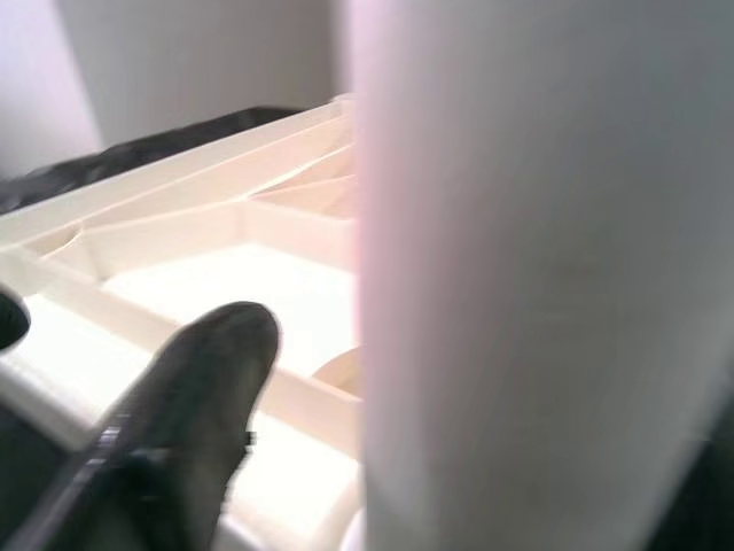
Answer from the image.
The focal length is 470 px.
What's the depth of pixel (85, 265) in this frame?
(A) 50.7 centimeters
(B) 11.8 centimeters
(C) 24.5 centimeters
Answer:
(C)
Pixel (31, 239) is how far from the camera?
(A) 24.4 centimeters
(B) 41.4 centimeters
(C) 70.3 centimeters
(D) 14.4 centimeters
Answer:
(A)
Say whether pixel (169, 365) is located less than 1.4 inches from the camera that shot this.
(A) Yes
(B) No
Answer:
(B)
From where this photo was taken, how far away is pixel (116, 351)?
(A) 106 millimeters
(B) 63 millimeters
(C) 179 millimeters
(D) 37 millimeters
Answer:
(C)
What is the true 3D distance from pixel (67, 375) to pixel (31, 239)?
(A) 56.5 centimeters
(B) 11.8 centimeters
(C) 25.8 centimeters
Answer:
(B)
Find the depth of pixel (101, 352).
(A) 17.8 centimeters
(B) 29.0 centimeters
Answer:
(A)
